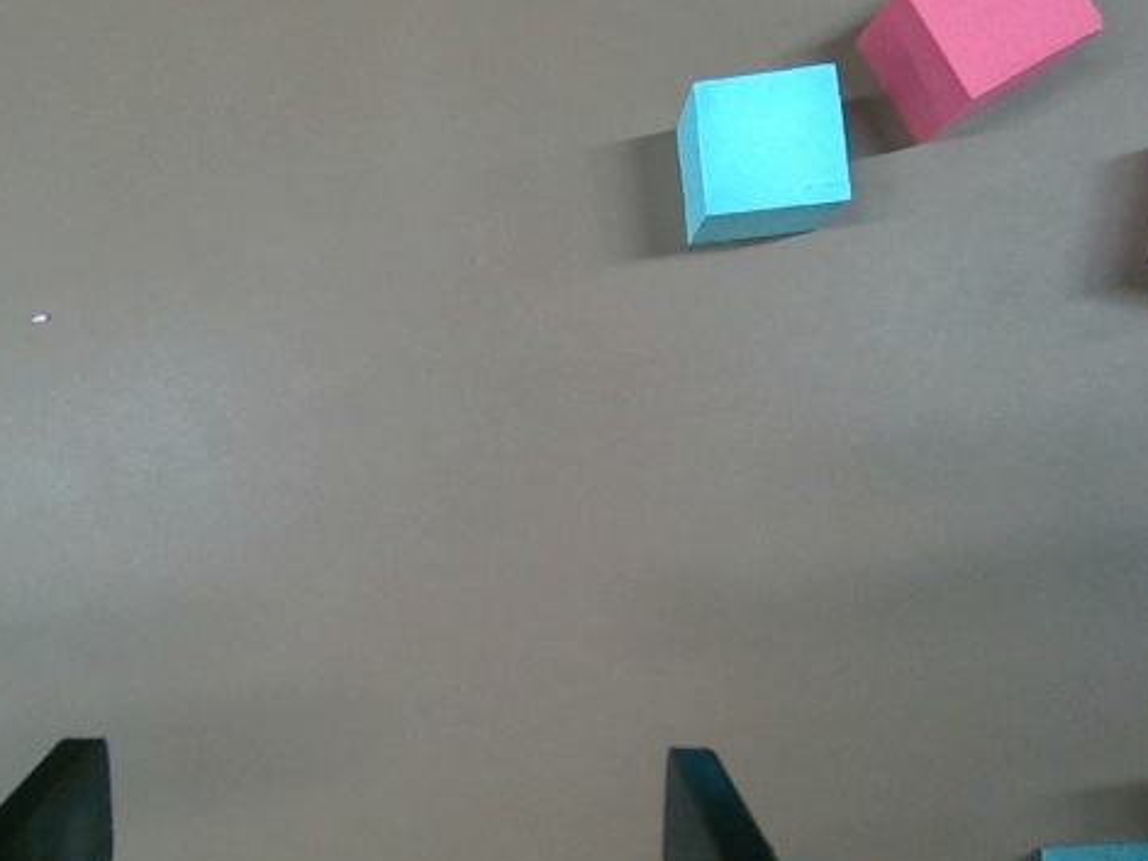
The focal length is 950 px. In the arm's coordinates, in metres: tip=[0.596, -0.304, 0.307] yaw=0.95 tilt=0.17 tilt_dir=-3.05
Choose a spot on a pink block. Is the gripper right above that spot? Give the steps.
Pink block: pixel (968, 30)
Where the gripper would land: (498, 583)
Gap right in the picture ≈ 0.207 m
Gap up in the picture ≈ 0.239 m
Picture right, in the arm's axes = (cos(yaw), sin(yaw)) = (cos(0.95), sin(0.95)) = (0.582, 0.813)
Picture up, in the arm's axes = (-sin(yaw), cos(yaw)) = (-0.813, 0.582)
Move = gap right × picture right + gap up × picture up = 0.207 × (0.582, 0.813) + 0.239 × (-0.813, 0.582) = (-0.074, 0.307) m
Goal = tip + move = (0.596, -0.304) + (-0.074, 0.307) = (0.522, 0.003) m
Length of the move = √((-0.074)² + 0.307²) = 0.316 m
Lined up (within 0.02 m)? 0.316 ≥ 0.02, so no
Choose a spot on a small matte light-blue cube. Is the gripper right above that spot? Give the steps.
Small matte light-blue cube: pixel (764, 135)
Where the gripper would land: (498, 583)
Gap right in the picture ≈ 0.122 m
Gap up in the picture ≈ 0.198 m
Picture right, in the arm's axes = (cos(yaw), sin(yaw)) = (cos(0.95), sin(0.95)) = (0.582, 0.813)
Picture up, in the arm's axes = (-sin(yaw), cos(yaw)) = (-0.813, 0.582)
Move = gap right × picture right + gap up × picture up = 0.122 × (0.582, 0.813) + 0.198 × (-0.813, 0.582) = (-0.090, 0.214) m
Goal = tip + move = (0.596, -0.304) + (-0.090, 0.214) = (0.506, -0.090) m
Length of the move = √((-0.090)² + 0.214²) = 0.232 m
Lined up (within 0.02 m)? 0.232 ≥ 0.02, so no
